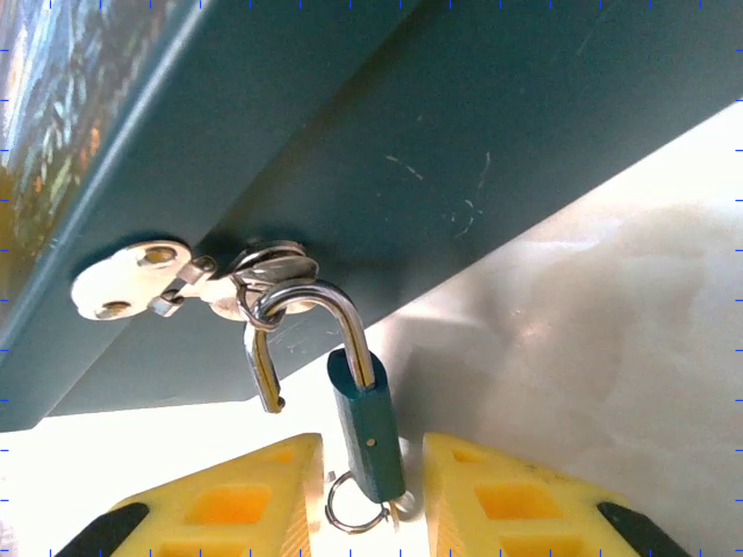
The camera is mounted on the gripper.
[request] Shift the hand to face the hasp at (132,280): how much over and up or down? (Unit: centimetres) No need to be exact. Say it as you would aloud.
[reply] left by four centimetres, then up by four centimetres
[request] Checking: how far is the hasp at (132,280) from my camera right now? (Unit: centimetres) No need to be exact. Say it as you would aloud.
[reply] seven centimetres
